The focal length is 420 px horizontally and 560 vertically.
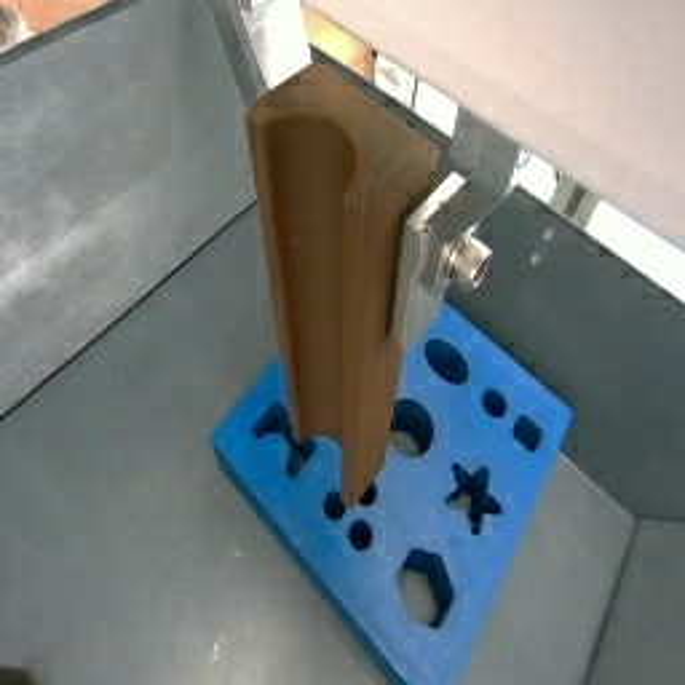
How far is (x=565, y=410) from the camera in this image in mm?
375

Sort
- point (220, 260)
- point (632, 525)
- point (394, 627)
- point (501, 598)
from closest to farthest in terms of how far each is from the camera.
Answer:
point (394, 627) → point (501, 598) → point (632, 525) → point (220, 260)

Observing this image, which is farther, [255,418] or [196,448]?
[196,448]

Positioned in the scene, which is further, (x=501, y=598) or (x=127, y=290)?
(x=127, y=290)

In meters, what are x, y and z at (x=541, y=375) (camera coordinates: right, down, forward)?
(0.201, 0.024, 0.403)

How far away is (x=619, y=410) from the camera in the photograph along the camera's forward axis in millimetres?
365

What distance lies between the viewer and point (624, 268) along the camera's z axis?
32.6 centimetres

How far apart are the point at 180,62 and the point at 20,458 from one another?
1.178 ft

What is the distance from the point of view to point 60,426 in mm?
397

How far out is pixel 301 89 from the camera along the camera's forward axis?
12.3 cm

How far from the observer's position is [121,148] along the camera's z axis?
44.9 cm

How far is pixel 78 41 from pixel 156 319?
0.228 m

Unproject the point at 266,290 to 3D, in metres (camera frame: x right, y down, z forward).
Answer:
(-0.079, -0.045, 0.482)

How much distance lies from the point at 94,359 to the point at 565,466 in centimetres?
48.3

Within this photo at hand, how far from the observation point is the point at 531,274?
0.376m

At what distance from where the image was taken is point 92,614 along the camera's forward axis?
33.1cm

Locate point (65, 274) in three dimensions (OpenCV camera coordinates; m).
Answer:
(-0.273, -0.052, 0.420)

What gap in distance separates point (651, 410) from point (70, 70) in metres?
0.599

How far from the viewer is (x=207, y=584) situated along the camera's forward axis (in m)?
0.345

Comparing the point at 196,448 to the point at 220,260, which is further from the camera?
the point at 220,260

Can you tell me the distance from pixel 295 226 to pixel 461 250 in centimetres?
5.9

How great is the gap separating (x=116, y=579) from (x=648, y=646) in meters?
0.424

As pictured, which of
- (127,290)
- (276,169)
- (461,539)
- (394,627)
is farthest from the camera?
(127,290)
